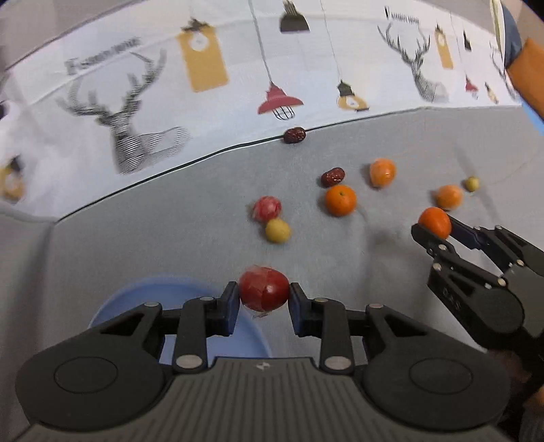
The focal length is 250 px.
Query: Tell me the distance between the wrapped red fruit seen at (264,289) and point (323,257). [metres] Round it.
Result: 0.15 metres.
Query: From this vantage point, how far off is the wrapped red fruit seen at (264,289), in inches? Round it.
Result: 5 inches.
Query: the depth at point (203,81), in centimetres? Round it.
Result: 34 centimetres.
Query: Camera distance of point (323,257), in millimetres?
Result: 267 millimetres.
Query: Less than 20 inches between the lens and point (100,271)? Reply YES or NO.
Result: YES.
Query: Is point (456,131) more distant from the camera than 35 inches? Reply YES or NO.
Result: NO.
